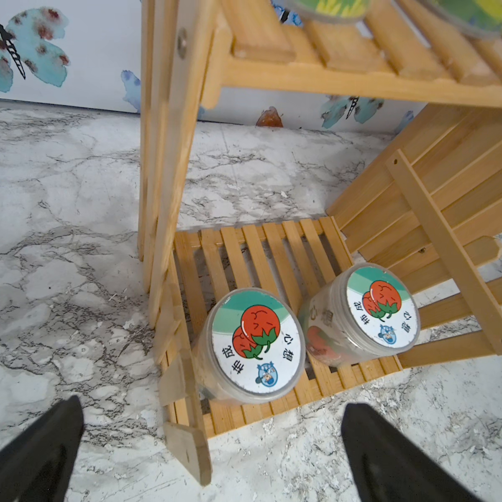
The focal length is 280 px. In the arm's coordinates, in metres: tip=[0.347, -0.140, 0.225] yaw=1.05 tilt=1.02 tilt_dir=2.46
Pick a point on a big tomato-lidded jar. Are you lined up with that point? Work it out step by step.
Big tomato-lidded jar: pixel (250, 342)
Where the gripper would land if lowered straight down: (157, 425)
Error right in the picture ≈ 0.057 m
Error up in the picture ≈ 0.051 m
Picture right, in the arm's axes = (cos(yaw), sin(yaw)) = (cos(1.05), sin(1.05)) = (0.498, 0.867)
Picture up, in the arm's axes = (-sin(yaw), cos(yaw)) = (-0.867, 0.498)
Move = error right × picture right + error up × picture up = 0.057 × (0.498, 0.867) + 0.051 × (-0.867, 0.498) = (-0.016, 0.075) m
New position = tip + move = (0.347, -0.140) + (-0.016, 0.075) = (0.331, -0.065) m
Distance to move = √((-0.016)² + 0.075²) = 0.077 m
Lined up (within 0.02 m)? 0.077 ≥ 0.02, so no
